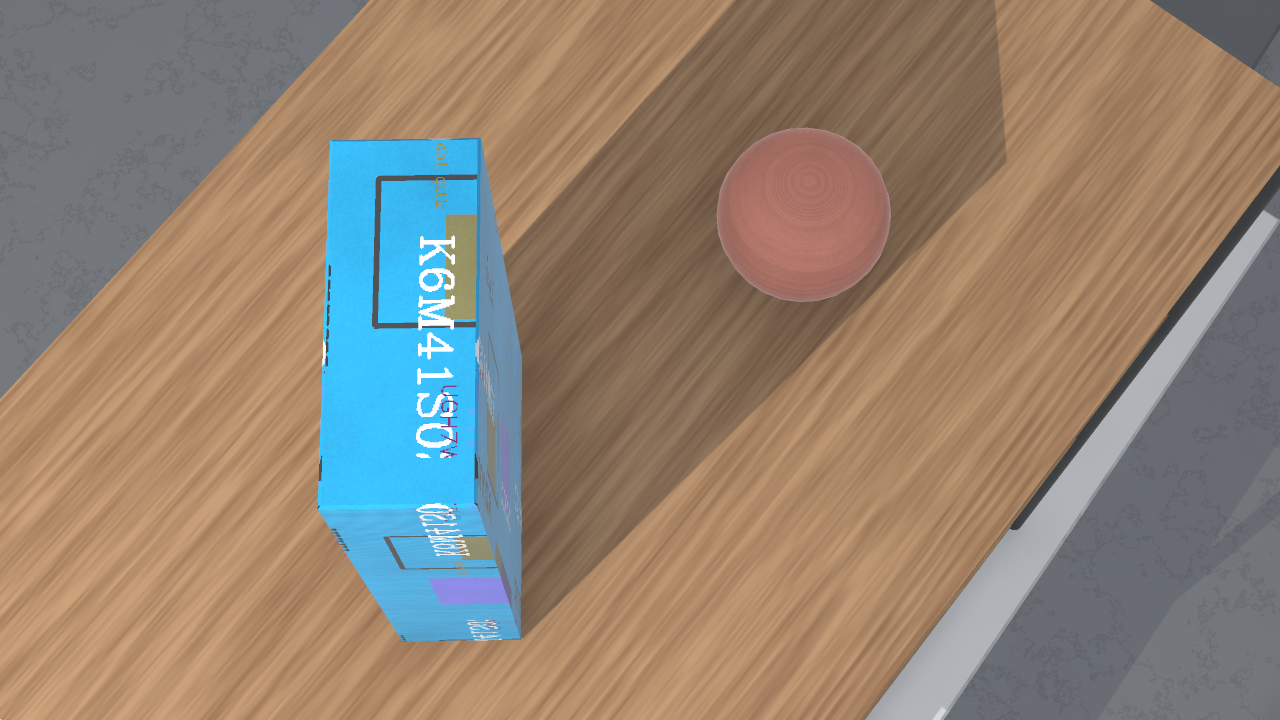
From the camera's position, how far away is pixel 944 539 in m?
0.669

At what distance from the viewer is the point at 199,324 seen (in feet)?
2.272

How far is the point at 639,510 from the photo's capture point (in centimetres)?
67.3

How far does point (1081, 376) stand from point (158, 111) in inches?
69.12

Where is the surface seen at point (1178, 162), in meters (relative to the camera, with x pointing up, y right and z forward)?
(0.068, 0.186, 0.710)

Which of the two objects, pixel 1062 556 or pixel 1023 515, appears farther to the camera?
pixel 1062 556

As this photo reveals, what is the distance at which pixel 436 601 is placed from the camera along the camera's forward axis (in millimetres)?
597

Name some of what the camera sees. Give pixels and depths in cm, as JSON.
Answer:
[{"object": "box", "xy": [422, 388], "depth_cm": 49.6}]

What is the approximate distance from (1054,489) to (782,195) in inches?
28.05

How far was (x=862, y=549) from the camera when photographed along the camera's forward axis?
0.668 m

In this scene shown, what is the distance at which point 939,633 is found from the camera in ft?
4.210

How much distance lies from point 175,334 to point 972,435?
26.8cm

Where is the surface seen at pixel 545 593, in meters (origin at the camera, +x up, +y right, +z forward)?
(-0.075, -0.030, 0.664)

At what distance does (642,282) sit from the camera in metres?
0.697

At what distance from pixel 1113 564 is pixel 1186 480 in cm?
12.1

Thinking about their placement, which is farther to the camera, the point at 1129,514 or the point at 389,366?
the point at 1129,514

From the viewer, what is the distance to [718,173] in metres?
0.709
